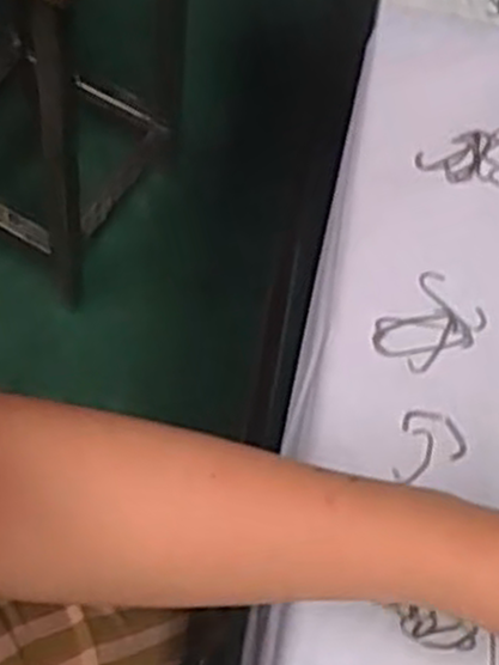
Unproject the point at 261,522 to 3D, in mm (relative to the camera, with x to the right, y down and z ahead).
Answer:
(3, 73, 370)

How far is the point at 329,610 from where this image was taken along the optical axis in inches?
18.34

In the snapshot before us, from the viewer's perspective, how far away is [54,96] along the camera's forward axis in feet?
4.565

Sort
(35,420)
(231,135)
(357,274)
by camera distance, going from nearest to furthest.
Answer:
(35,420) < (357,274) < (231,135)

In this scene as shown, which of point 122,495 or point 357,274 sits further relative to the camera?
point 357,274

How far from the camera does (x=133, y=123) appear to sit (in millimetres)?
1379

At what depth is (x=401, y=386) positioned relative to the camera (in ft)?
1.729

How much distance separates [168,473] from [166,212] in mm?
1049

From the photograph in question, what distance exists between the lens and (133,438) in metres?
0.376

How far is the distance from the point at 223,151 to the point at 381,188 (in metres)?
0.764

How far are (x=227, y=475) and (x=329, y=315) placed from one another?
0.188m

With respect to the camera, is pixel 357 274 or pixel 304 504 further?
pixel 357 274

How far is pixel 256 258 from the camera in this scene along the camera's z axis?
1.383 metres

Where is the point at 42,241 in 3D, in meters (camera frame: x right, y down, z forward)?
(-0.283, -0.126, 1.243)

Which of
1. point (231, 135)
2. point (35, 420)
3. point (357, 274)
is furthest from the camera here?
point (231, 135)

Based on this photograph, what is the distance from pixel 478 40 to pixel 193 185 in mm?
753

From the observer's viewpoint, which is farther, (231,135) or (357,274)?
(231,135)

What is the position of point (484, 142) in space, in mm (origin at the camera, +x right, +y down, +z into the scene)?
(143, -119, 598)

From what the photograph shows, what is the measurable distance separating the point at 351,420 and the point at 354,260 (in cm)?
9.4

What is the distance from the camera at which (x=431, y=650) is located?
47.2 cm

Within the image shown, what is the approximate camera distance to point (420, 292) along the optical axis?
1.807 feet

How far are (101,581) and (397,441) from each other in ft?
0.671

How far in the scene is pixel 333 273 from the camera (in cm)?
54.7
